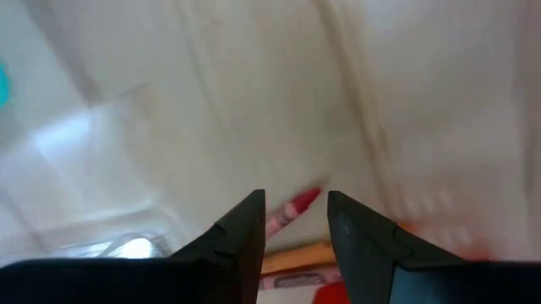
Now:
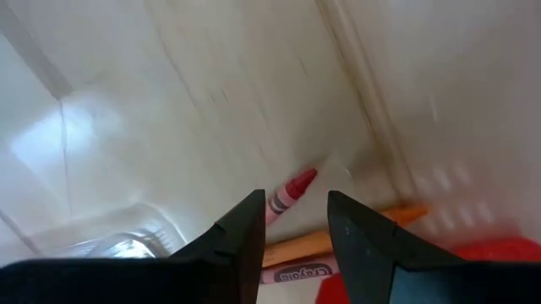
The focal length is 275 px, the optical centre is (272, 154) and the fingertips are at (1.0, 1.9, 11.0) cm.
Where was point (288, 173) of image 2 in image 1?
[294, 190]
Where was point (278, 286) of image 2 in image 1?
[276, 293]
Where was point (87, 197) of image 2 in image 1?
[103, 197]
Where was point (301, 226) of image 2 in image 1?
[301, 238]
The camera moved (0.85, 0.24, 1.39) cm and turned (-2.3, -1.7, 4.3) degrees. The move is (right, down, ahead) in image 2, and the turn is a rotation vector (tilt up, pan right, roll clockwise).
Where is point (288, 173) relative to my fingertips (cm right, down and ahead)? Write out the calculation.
Same point in image 1: (294, 190)
Lens distortion: small
With the camera's turn undone = (294, 190) rotated by (2.3, 1.7, -4.3) degrees = (304, 177)
Parallax in x = 304 - 288 = 16 px
Pixels from centre = 304 - 272 = 32 px
Depth = (focal length * move right - pixels from centre * move ahead) / parallax = (275 * 0.85 - 32 * 1.39) / 16 = (233.75 - 44.48) / 16 = 189.27 / 16 = 11.8 cm
Right of the camera = (x - centre x) * depth / focal length = (288 - 272) * 11.8 / 275 = 0.7 cm
Down from the camera = (y - centre y) * depth / focal length = (173 - 154) * 11.8 / 275 = 0.8 cm
From the fingertips = (right, down, depth) - fingertips = (0.7, 0.8, 11.8) - (1.0, 1.9, 11.0) = (-0.3, -1.1, 0.8) cm
Would closing now pinch that exact spot? maybe
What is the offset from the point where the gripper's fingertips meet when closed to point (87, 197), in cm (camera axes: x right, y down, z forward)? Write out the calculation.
Same point in image 1: (103, 197)
Lens distortion: small
With the camera's turn undone = (103, 197) rotated by (2.3, 1.7, -4.3) degrees = (118, 197)
Parallax in x = 118 - 87 = 31 px
Pixels from centre = 118 - 272 = -154 px
Depth = (focal length * move right - pixels from centre * move ahead) / parallax = (275 * 0.85 - (-154) * 1.39) / 31 = (233.75 - (-214.06)) / 31 = 447.81 / 31 = 14.4 cm
Right of the camera = (x - centre x) * depth / focal length = (87 - 272) * 14.4 / 275 = -9.7 cm
Down from the camera = (y - centre y) * depth / focal length = (197 - 154) * 14.4 / 275 = 2.3 cm
From the fingertips = (right, down, depth) - fingertips = (-9.7, 2.3, 14.4) - (1.0, 1.9, 11.0) = (-10.7, 0.4, 3.4) cm
Would closing now pinch that exact spot? no
